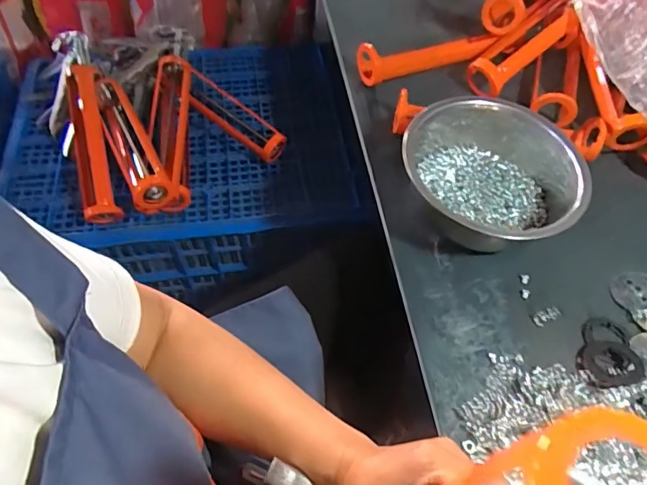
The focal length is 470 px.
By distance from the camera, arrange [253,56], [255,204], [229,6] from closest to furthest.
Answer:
[255,204] → [253,56] → [229,6]

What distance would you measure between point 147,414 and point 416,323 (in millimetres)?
260

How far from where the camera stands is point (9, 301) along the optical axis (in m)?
0.230

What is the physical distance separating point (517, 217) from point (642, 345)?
0.558ft

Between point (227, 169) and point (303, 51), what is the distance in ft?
1.269

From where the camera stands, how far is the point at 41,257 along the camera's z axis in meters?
0.249

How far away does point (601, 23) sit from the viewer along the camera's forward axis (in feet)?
1.891

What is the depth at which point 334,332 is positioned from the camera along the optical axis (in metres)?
0.620

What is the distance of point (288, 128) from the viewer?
0.898 metres

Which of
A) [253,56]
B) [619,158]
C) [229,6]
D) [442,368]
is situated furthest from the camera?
[229,6]

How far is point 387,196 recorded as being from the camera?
0.538 metres

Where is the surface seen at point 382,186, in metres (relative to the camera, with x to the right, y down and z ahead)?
(0.069, -0.065, 0.545)

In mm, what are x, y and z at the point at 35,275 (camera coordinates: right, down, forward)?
(-150, 17, 245)

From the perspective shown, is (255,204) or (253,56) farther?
(253,56)

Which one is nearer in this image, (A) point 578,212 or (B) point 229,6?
(A) point 578,212

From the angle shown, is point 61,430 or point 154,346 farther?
point 154,346

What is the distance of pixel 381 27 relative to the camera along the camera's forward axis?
0.947m

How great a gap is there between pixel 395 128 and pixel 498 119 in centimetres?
11.9

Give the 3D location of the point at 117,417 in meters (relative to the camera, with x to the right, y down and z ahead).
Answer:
(-0.114, 0.097, 0.260)

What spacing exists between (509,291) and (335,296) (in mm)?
227

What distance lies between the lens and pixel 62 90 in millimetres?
785

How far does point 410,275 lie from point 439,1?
57.3 cm

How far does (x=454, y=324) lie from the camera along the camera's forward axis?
1.506 ft
